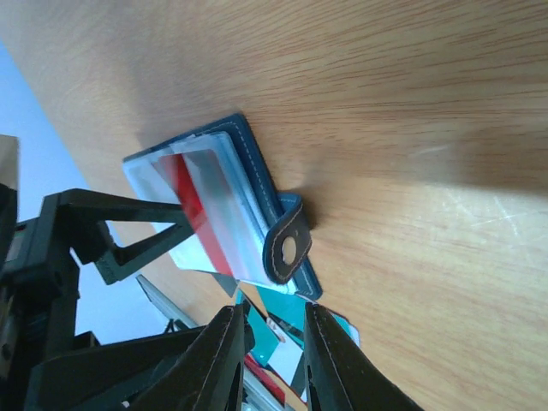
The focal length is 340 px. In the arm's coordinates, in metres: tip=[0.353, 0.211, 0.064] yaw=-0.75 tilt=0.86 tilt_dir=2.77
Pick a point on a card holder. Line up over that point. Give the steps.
Card holder: at (288, 224)
Where the gripper would land: (379, 231)
Gap right in the image ≈ -0.030 m
Gap up in the image ≈ -0.007 m (as if seen from straight overhead; perspective puts the point's pixel above the landing spot)
Image right, in the arm's axes = (cos(yaw), sin(yaw)) = (cos(-0.75), sin(-0.75)) = (0.732, -0.682)
Image up, in the arm's axes = (-sin(yaw), cos(yaw)) = (0.682, 0.732)
Move = gap right × image right + gap up × image up = -0.030 × (0.732, -0.682) + (-0.007) × (0.682, 0.732) = (-0.027, 0.015) m
Goal = tip + move = (0.353, 0.211) + (-0.027, 0.015) = (0.326, 0.226) m
Length of the move = √((-0.027)² + 0.015²) = 0.031 m
Lined up before the move (within 0.02 m)? 0.031 ≥ 0.02, so no
